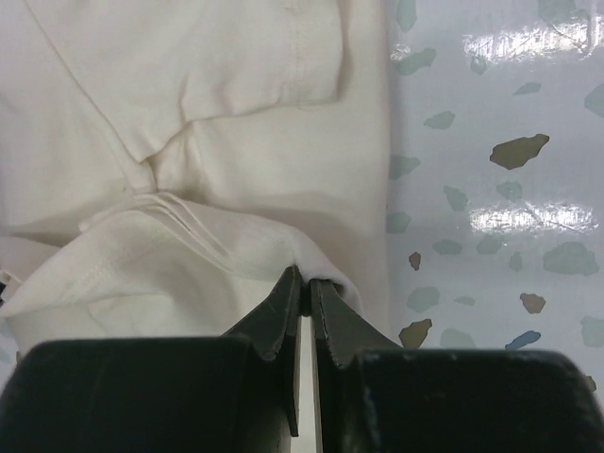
1. What's the range from the camera to point 422,128? Reply in plain English.
Point 422,128 appears at a camera distance of 143 mm.
2. farther from camera: point 494,115 than point 410,231? True or false?
false
3. Give me the depth of point 525,290. Reply in plain English.
The depth of point 525,290 is 155 mm.
4. Kindly provide the distance between point 368,163 and point 14,271. Reply in plain English.
Point 368,163 and point 14,271 are 180 mm apart.
5. How much is the distance from point 525,290 to point 494,115? Reply in plain English.
The direct distance between point 525,290 and point 494,115 works out to 74 mm.
6. distance point 422,128 and point 410,231
Reply in plain English.
Taking depth into account, point 422,128 and point 410,231 are 43 mm apart.
7. Estimate depth: point 368,163. Reply in plain English.
The camera sees point 368,163 at a depth of 148 mm.
8. Please tell me the depth of point 14,271 as seen from the camera. Reply in plain English.
The camera's distance to point 14,271 comes out to 183 mm.
